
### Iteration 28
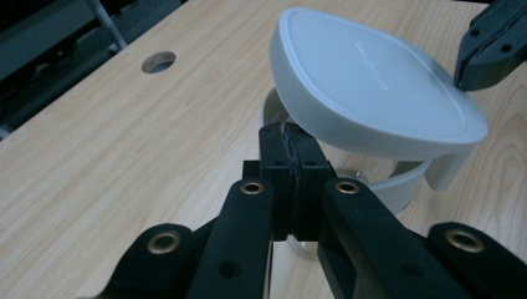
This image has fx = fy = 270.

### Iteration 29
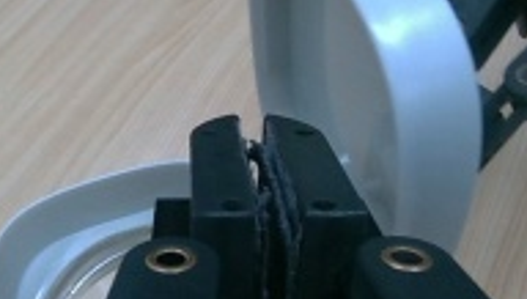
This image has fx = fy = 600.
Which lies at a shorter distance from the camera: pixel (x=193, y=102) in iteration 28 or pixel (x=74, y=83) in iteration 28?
pixel (x=193, y=102) in iteration 28
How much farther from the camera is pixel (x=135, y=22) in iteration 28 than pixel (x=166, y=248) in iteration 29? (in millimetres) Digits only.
1843
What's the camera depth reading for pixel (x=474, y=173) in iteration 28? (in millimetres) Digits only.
209
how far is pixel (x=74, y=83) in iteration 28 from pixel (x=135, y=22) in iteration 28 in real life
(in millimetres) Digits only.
649
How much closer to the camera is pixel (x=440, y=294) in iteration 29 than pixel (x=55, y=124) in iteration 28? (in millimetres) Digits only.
266
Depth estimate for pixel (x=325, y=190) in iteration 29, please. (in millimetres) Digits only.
88
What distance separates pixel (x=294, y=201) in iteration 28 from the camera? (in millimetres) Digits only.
88
